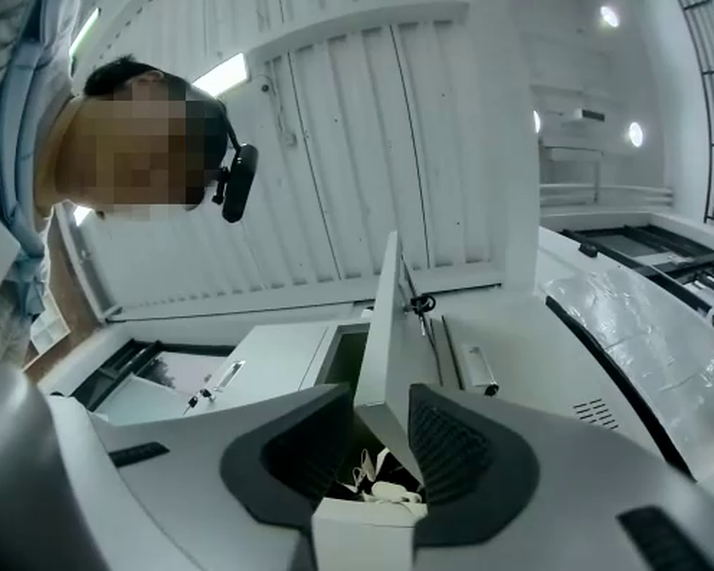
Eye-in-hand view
In camera coordinates, the spot at pixel [523, 235] has a depth of 1.17 metres.
In camera coordinates, the spot at pixel [265, 268] has a depth of 1.85 metres.
In camera coordinates, the spot at pixel [560, 220] has a depth of 2.75 metres.
In camera coordinates, the spot at pixel [377, 219] has a depth of 1.52 metres.
In camera coordinates, the spot at pixel [448, 330] has a depth of 0.46 metres.
In camera coordinates, the spot at pixel [478, 292] has a depth of 1.38 metres.
The distance separating the spot at pixel [377, 219] and the spot at pixel [448, 330] is roughly 1.21 metres.
